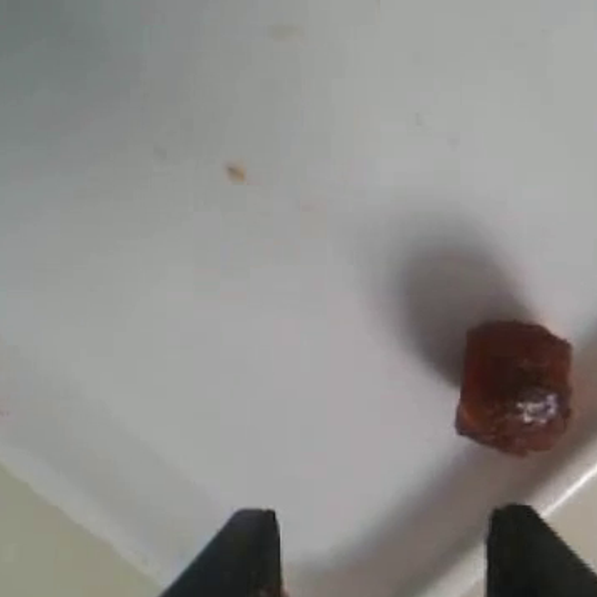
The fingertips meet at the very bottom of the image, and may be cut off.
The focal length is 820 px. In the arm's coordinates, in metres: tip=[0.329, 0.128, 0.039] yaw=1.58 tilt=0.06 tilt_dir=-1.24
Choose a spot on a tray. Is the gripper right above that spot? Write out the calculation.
Tray: at (185, 225)
Where the gripper would land: (396, 408)
Offset right in the image: about -0.042 m
Offset up in the image: about 0.036 m
Image right, in the arm's axes = (cos(yaw), sin(yaw)) = (cos(1.58), sin(1.58)) = (-0.009, 1.000)
Image up, in the arm's axes = (-sin(yaw), cos(yaw)) = (-1.000, -0.009)
Move = offset right * image right + offset up * image up = -0.042 * (-0.009, 1.000) + 0.036 * (-1.000, -0.009) = (-0.036, -0.042) m
New position = tip + move = (0.329, 0.128) + (-0.036, -0.042) = (0.293, 0.086) m
Length of the move = sqrt((-0.036)^2 + (-0.042)^2) = 0.055 m
Lined up (within 0.02 m)? 0.055 >= 0.02, so no
